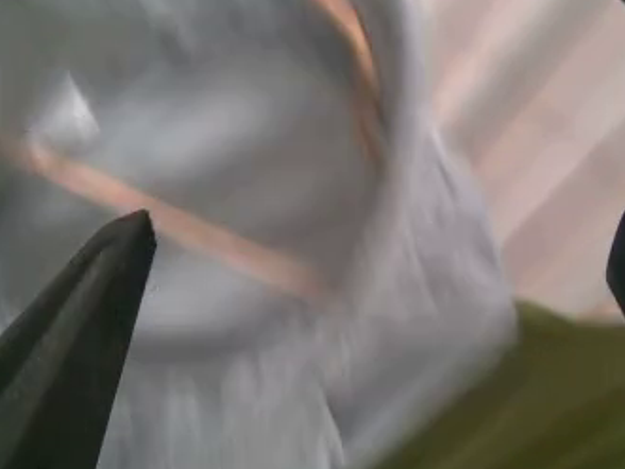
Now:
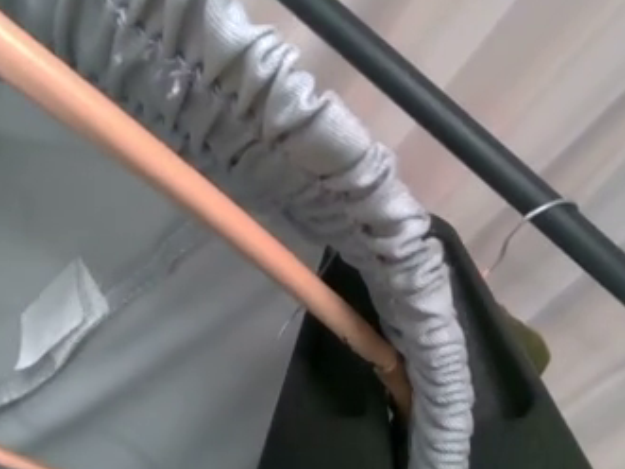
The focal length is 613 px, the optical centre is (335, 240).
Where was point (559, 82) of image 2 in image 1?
out of view
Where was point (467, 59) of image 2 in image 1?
out of view
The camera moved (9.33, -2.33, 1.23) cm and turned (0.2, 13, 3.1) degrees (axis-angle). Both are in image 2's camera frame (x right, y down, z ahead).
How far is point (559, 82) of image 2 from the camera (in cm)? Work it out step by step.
In image 1: out of view, so can't triangulate
Depth ≈ 92.1 cm
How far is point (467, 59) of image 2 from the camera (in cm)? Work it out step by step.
In image 1: out of view, so can't triangulate
Depth ≈ 95.0 cm
